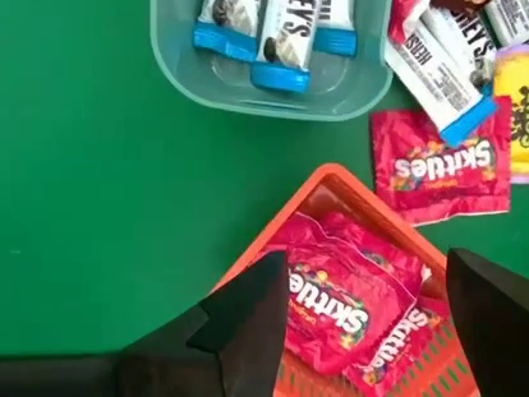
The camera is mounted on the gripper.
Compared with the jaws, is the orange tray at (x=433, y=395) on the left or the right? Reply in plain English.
From the hand's current position, the orange tray at (x=433, y=395) is to the right.
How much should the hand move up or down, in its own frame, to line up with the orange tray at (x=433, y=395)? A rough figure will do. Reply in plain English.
The up/down move of the end effector in its own frame that lines it up with the orange tray at (x=433, y=395) is 14 cm down.
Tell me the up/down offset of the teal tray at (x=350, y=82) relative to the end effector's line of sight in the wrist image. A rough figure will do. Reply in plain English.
In the tool frame, the up-or-down offset from the tool line to the teal tray at (x=350, y=82) is 4 cm up.
